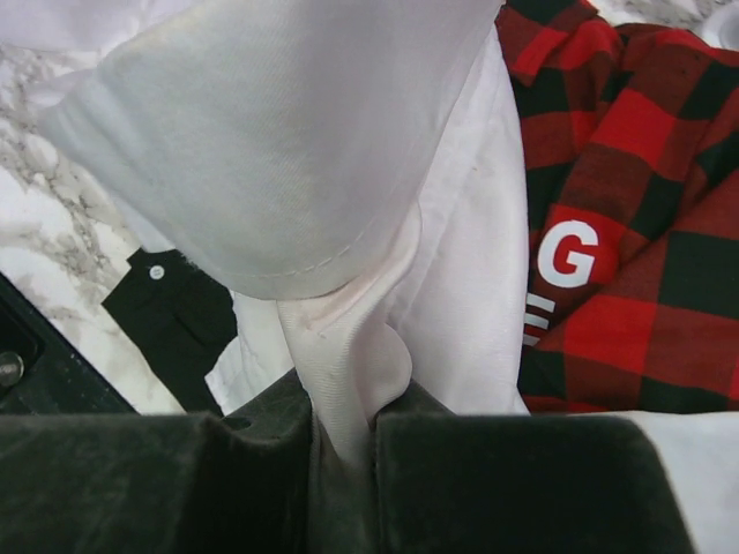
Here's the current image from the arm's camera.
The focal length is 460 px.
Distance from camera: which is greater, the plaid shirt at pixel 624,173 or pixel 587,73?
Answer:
Pixel 587,73
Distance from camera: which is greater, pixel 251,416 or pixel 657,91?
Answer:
Pixel 657,91
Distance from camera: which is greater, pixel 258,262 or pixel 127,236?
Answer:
Pixel 127,236
